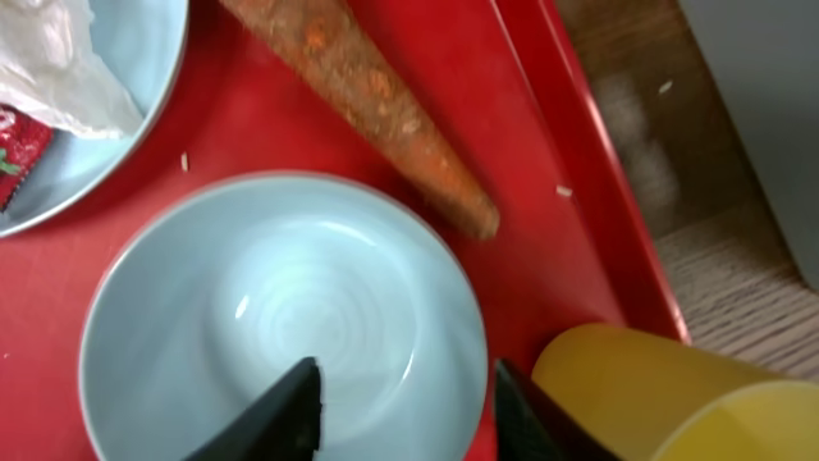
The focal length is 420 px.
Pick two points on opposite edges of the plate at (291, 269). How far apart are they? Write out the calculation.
Physical size ≈ 11.2 cm
Edge pixels: (90, 316), (480, 318)
Apparent size = sqrt((480 - 90)^2 + (318 - 316)^2) = 390 px
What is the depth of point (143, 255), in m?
0.122
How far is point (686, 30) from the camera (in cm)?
17.8
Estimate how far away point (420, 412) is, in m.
0.155
